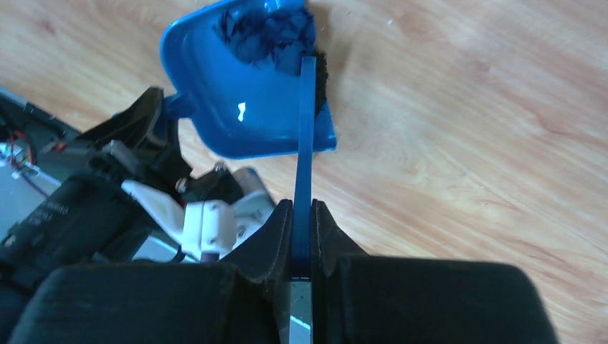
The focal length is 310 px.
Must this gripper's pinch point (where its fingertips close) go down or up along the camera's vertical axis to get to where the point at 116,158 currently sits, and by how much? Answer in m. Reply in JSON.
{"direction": "up", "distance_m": 0.024}

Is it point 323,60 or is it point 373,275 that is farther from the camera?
point 323,60

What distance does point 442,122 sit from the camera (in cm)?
21.7

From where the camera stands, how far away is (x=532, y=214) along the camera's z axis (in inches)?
9.17

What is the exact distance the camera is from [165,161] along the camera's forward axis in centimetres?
16.6

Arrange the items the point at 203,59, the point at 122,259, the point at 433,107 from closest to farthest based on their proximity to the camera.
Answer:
the point at 122,259, the point at 433,107, the point at 203,59

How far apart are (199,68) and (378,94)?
0.142 m

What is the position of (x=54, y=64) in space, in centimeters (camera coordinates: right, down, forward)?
(-25.5, -10.9, 31.5)

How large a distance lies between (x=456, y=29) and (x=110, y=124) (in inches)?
9.62

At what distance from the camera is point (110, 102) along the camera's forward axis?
1.042 ft

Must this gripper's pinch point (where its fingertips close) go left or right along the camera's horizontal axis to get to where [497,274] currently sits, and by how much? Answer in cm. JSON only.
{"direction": "right", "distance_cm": 2.7}

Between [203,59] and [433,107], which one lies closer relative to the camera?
[433,107]

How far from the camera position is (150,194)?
0.154 metres

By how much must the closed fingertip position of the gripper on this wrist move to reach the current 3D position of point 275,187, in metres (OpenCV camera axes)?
(-0.019, -0.001, 0.158)

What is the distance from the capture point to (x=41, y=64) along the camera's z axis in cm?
32.1

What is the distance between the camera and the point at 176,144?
23.2 cm

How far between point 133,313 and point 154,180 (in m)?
0.145

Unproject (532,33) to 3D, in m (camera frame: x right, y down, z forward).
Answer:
(0.131, -0.078, 0.172)

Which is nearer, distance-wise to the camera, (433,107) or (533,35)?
(533,35)

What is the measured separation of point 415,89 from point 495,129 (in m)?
0.061

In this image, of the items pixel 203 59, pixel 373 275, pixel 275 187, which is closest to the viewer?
pixel 373 275

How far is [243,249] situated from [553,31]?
0.665 feet

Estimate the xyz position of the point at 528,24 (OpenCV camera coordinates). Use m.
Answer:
(0.128, -0.082, 0.171)

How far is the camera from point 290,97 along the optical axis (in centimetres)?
24.5

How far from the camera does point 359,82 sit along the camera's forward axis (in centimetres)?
22.0

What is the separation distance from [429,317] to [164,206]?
0.478ft

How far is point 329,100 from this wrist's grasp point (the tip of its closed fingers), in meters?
0.116
